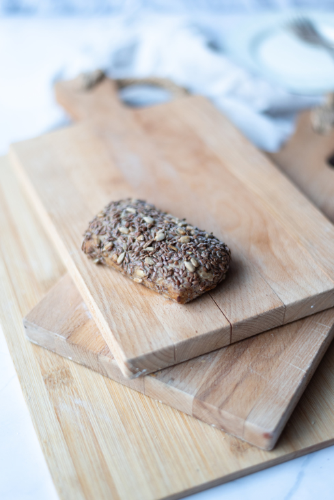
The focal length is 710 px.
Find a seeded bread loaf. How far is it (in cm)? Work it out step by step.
Pixel: (157, 249)
Edge pixels: (90, 223), (224, 276)
Span in the image = √((224 − 90)² + (276 − 223)²) = 144 px
True span ≈ 11.0 cm
Depth = focal length × true span / span in the image = 710 × 11.0 / 144 = 54.2 cm
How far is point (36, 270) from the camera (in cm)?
61.3
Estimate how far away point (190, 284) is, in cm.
52.3
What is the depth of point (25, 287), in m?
0.600
